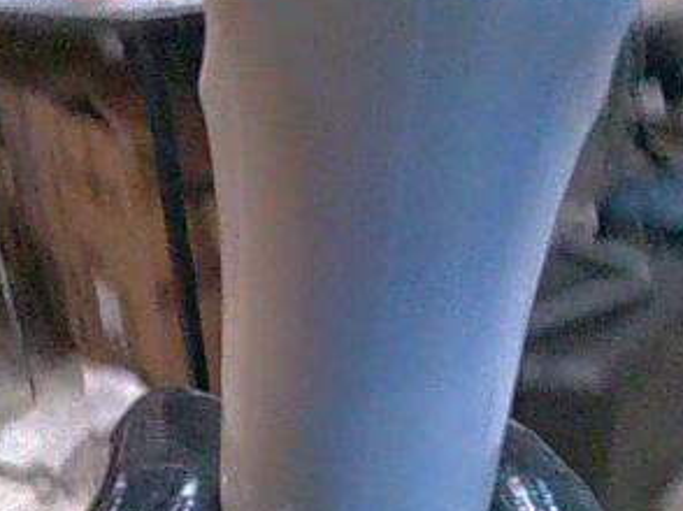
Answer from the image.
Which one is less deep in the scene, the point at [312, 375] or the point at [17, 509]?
Comparing the point at [312, 375] with the point at [17, 509], the nearer to the camera is the point at [312, 375].
